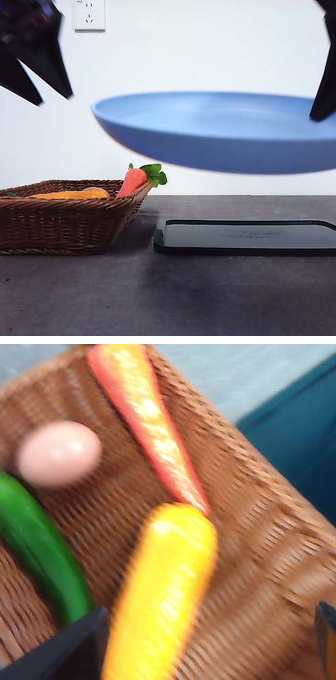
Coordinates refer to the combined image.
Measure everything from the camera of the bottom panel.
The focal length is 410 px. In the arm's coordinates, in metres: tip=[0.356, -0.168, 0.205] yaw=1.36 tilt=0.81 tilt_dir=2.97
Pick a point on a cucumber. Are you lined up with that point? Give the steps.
Cucumber: pixel (32, 537)
Where the gripper would land, going straight down: (226, 671)
Offset right in the image ~ -0.127 m
Offset up in the image ~ 0.081 m
Image right, in the arm's axes = (cos(yaw), sin(yaw)) = (cos(1.36), sin(1.36)) = (0.209, 0.978)
Image up, in the arm's axes = (-sin(yaw), cos(yaw)) = (-0.978, 0.209)
Move = offset right * image right + offset up * image up = -0.127 * (0.209, 0.978) + 0.081 * (-0.978, 0.209) = (-0.106, -0.107) m
New position = tip + move = (0.356, -0.168) + (-0.106, -0.107) = (0.250, -0.275) m
Distance to move = sqrt((-0.106)**2 + (-0.107)**2) = 0.151 m
Lined up (within 0.02 m)? 0.151 >= 0.02, so no
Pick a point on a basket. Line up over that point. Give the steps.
Basket: pixel (279, 570)
Where the gripper would land, going straight down: (226, 671)
Offset right in the image ~ 0.039 m
Offset up in the image ~ 0.066 m
Image right, in the arm's axes = (cos(yaw), sin(yaw)) = (cos(1.36), sin(1.36)) = (0.209, 0.978)
Image up, in the arm's axes = (-sin(yaw), cos(yaw)) = (-0.978, 0.209)
Move = offset right * image right + offset up * image up = 0.039 * (0.209, 0.978) + 0.066 * (-0.978, 0.209) = (-0.056, 0.052) m
New position = tip + move = (0.356, -0.168) + (-0.056, 0.052) = (0.300, -0.116) m
Distance to move = sqrt((-0.056)**2 + 0.052**2) = 0.076 m
Already lined up (within 0.02 m)? 0.076 >= 0.02, so no
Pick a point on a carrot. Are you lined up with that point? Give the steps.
Carrot: pixel (146, 411)
Where the gripper would land, going straight down: (226, 671)
Offset right in the image ~ -0.052 m
Offset up in the image ~ 0.166 m
Image right, in the arm's axes = (cos(yaw), sin(yaw)) = (cos(1.36), sin(1.36)) = (0.209, 0.978)
Image up, in the arm's axes = (-sin(yaw), cos(yaw)) = (-0.978, 0.209)
Move = offset right * image right + offset up * image up = -0.052 * (0.209, 0.978) + 0.166 * (-0.978, 0.209) = (-0.173, -0.016) m
New position = tip + move = (0.356, -0.168) + (-0.173, -0.016) = (0.183, -0.184) m
Distance to move = sqrt((-0.173)**2 + (-0.016)**2) = 0.174 m
Lined up (within 0.02 m)? 0.174 >= 0.02, so no
